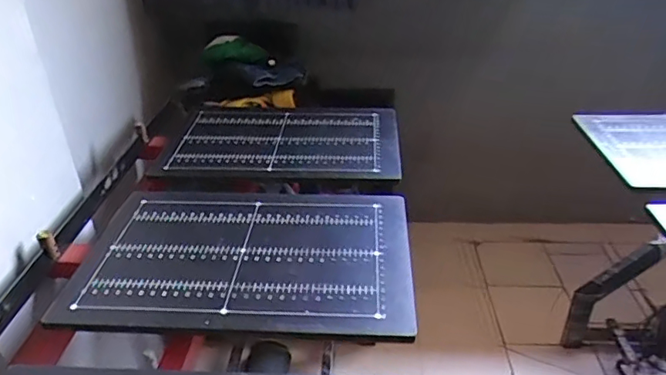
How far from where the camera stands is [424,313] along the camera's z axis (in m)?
2.041

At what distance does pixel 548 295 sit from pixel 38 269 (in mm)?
1955

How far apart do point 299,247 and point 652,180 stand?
1.072 m

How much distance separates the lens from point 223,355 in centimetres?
162.4

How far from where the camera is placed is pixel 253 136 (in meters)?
1.493

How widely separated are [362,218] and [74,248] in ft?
1.955

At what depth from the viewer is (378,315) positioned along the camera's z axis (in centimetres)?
87.2

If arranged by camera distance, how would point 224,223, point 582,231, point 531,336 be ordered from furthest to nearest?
1. point 582,231
2. point 531,336
3. point 224,223

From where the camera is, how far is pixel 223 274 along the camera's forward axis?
0.968 meters

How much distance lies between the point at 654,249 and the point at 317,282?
52.19 inches

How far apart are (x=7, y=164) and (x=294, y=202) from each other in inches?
21.99

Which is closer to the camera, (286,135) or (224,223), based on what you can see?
(224,223)

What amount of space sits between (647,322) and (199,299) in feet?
5.565

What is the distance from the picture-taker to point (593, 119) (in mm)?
1565

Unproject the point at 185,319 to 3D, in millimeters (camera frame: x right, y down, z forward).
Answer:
(-244, 217, 876)

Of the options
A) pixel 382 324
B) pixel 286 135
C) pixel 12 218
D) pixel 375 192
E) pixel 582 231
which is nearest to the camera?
pixel 382 324

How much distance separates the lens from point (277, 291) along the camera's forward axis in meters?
0.924

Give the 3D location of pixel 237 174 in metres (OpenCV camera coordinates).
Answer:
(-0.234, -0.031, 1.303)

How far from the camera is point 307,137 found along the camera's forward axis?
1.481 meters

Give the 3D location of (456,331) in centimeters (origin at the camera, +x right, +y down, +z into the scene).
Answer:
(46.8, 54.4, 200.9)

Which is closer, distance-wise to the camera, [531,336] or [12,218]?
[12,218]

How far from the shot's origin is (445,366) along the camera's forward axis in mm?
1880

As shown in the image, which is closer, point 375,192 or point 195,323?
point 195,323
